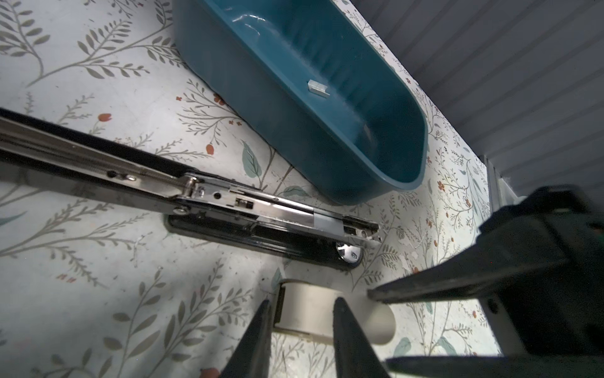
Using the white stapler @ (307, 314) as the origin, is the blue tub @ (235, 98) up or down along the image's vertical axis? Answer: up
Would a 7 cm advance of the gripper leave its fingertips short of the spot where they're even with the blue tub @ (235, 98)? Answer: yes
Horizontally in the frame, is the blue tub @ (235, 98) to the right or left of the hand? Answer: left
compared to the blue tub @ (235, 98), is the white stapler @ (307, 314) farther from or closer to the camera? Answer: closer
